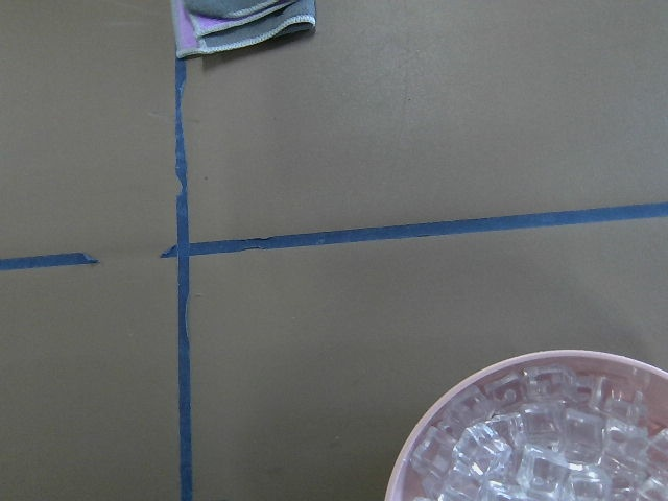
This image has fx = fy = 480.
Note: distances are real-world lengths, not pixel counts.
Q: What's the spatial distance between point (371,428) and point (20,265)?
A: roughly 321 mm
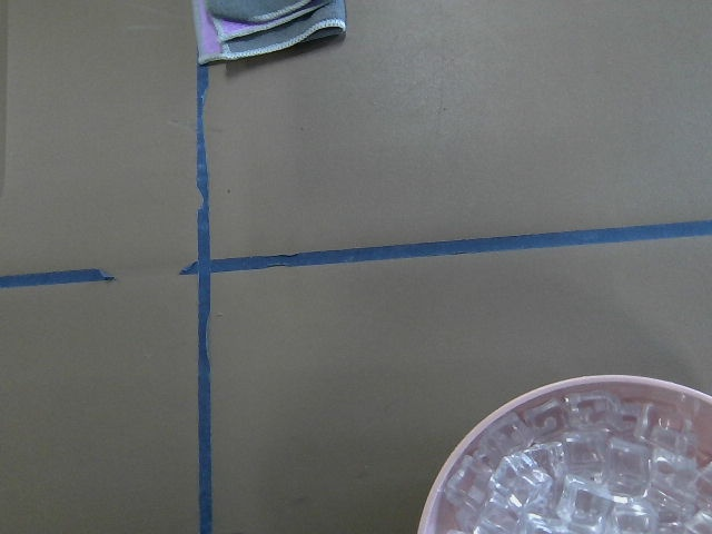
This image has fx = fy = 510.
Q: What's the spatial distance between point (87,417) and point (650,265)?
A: roughly 425 mm
